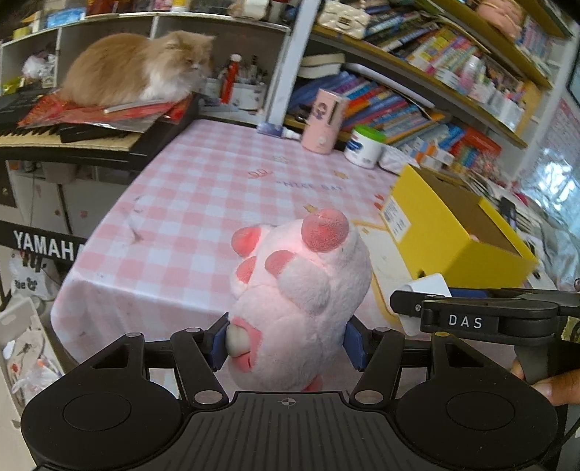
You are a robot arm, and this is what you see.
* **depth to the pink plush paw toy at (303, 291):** 110 mm
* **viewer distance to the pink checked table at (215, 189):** 422 mm
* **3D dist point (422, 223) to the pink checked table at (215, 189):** 327 mm
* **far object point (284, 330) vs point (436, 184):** point (436, 184)
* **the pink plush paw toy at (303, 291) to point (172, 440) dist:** 78 mm
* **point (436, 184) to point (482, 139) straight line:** 650 mm
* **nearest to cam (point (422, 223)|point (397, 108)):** point (422, 223)
